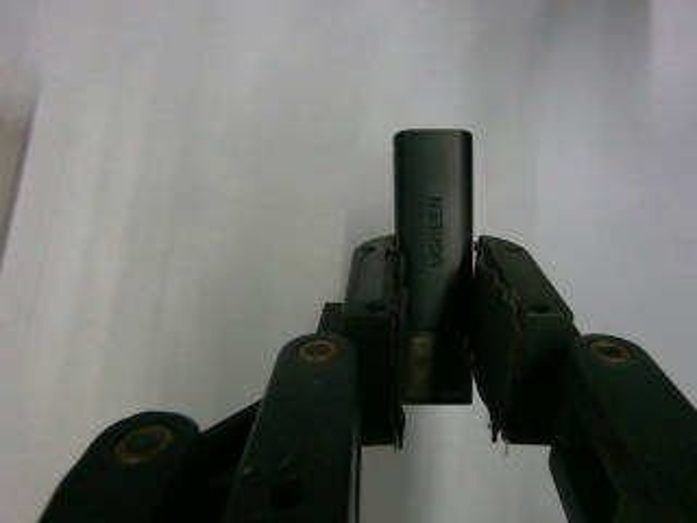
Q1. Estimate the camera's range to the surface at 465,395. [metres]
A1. Somewhere near 0.092 metres.

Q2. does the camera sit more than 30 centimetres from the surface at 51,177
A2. Nope

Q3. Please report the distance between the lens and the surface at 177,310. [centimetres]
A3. Roughly 17.2 centimetres from the viewpoint.

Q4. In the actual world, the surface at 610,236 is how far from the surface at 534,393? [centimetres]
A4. I get 10.6 centimetres.

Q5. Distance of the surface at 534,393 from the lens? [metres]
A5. I'd estimate 0.072 metres.

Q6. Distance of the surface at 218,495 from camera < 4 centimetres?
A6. Nope

